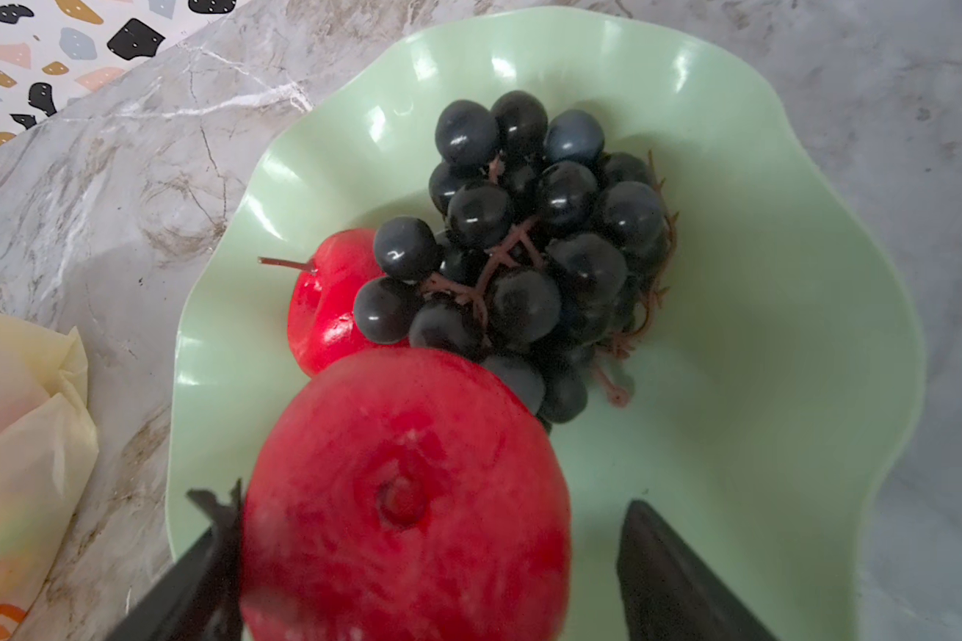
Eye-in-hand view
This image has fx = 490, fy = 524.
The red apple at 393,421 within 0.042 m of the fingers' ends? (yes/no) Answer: Yes
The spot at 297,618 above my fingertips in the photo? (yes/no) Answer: No
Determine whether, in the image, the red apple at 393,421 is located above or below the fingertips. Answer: Above
